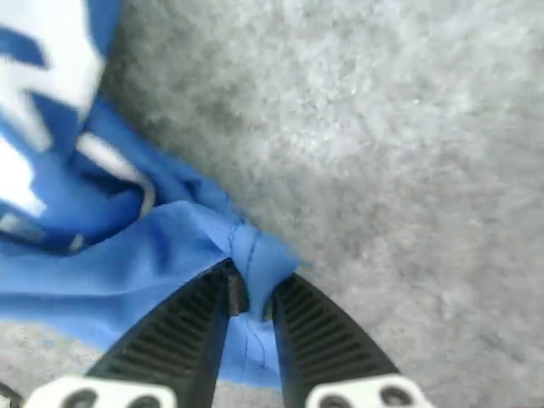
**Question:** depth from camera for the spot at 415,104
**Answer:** 11.3 cm

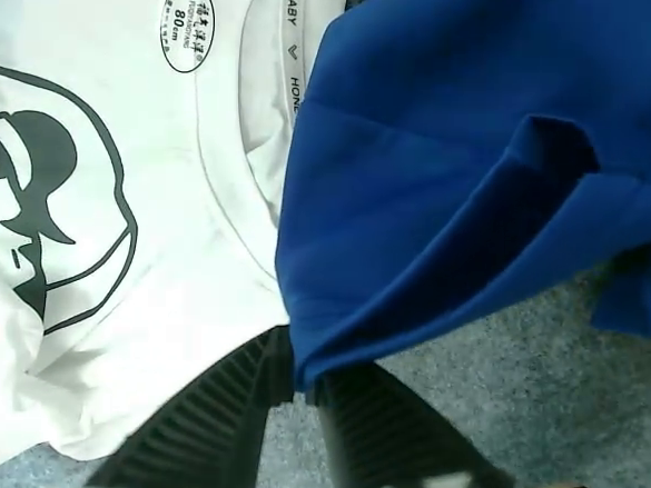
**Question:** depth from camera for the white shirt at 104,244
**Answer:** 22.4 cm

